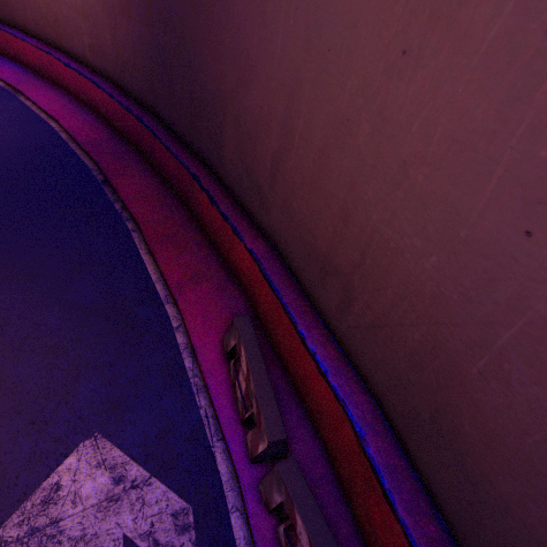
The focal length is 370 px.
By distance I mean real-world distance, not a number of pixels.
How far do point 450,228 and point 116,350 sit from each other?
6386 millimetres

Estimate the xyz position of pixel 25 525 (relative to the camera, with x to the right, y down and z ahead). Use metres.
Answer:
(-3.59, 3.65, 5.07)

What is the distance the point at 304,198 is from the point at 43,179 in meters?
9.00

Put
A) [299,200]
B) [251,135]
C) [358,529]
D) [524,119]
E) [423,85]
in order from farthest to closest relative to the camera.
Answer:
[251,135] → [299,200] → [358,529] → [423,85] → [524,119]

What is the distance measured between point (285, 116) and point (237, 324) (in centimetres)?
404

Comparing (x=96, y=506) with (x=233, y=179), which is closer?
(x=96, y=506)

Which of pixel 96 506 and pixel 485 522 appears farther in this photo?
pixel 96 506

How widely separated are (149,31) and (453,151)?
10699 millimetres

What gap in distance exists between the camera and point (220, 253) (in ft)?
32.0

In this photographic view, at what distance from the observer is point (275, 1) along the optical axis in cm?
639

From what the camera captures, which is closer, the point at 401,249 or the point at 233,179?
the point at 401,249

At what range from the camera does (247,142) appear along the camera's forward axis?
27.4 ft

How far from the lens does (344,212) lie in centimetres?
597

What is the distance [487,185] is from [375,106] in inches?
75.4

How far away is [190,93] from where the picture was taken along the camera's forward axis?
10.1 metres

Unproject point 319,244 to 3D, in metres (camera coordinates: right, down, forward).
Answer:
(0.81, -0.52, 6.78)

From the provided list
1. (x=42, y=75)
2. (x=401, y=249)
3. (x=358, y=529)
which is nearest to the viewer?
(x=401, y=249)

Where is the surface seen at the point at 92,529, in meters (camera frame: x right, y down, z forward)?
(-2.66, 3.75, 5.21)

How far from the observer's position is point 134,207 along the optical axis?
10.7 m

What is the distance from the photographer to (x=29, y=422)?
6044 mm

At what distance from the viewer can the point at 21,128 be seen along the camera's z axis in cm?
1308

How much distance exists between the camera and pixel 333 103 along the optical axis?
5763 millimetres

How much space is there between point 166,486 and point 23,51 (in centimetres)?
2026
